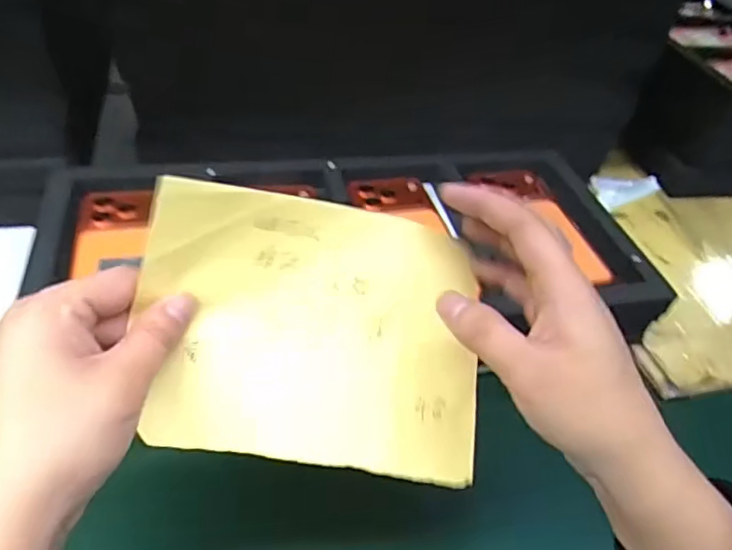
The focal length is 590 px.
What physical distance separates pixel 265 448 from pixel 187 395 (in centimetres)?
4.4

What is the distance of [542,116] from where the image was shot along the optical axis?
674 mm

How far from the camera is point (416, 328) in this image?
1.033ft

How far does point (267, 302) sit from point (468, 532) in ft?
0.790

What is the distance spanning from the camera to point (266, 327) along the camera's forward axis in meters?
0.292

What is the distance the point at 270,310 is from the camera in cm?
29.3

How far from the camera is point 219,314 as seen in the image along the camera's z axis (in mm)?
282

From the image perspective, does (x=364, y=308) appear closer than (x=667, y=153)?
Yes

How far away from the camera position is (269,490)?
0.414 meters

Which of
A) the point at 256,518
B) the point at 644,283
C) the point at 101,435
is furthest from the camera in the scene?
the point at 644,283

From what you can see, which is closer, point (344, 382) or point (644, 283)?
point (344, 382)

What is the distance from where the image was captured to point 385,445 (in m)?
0.297

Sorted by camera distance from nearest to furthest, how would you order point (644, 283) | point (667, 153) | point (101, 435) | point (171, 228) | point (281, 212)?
1. point (101, 435)
2. point (171, 228)
3. point (281, 212)
4. point (644, 283)
5. point (667, 153)

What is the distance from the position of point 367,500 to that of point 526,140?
0.462 meters

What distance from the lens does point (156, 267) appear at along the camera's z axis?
260 mm

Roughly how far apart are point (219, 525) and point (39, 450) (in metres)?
0.226

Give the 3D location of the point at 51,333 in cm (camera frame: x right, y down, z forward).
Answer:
(-12.0, 2.2, 22.7)

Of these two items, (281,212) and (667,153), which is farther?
(667,153)

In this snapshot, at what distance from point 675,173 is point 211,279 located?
0.727m

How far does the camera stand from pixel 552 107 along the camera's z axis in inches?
26.04

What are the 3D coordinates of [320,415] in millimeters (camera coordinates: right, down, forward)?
(-22, 70, 294)

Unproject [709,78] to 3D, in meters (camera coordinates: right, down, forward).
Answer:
(0.420, -0.241, 0.723)

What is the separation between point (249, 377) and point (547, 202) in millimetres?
384
